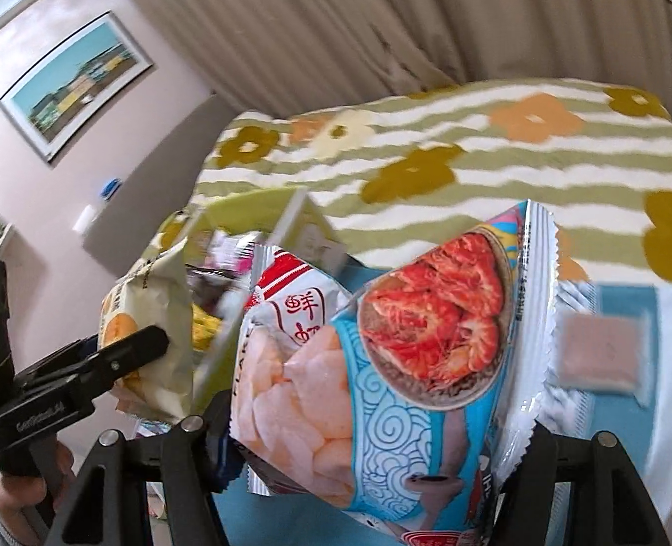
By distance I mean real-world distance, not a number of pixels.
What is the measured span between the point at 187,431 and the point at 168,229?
46.17 inches

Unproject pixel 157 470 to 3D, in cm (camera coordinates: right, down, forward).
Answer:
(-5.3, 5.6, 6.3)

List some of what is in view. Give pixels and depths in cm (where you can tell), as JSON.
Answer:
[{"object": "blue cloth", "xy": [620, 302]}, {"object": "pinkish-brown packet", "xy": [600, 352], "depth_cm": 16.7}, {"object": "blue prawn cracker bag", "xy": [385, 357], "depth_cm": 6.7}]

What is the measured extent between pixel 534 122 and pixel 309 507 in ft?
3.068

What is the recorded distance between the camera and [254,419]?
0.073m

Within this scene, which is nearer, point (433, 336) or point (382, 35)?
point (433, 336)

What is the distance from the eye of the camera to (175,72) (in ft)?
3.963

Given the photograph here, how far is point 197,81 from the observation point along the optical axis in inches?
51.76

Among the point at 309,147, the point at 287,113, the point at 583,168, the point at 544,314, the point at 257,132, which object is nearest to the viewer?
the point at 544,314

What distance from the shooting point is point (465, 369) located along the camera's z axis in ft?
0.195

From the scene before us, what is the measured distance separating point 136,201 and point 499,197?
1.400 metres

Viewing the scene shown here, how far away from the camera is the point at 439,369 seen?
6.2 centimetres

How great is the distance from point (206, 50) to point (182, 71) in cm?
19.0

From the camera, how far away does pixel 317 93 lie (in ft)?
4.317

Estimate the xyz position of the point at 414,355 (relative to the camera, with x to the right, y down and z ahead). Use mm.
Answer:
(17, 18, 65)

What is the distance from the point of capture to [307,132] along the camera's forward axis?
118.9 cm

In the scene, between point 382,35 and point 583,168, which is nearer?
point 583,168

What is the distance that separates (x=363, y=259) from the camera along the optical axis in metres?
0.644
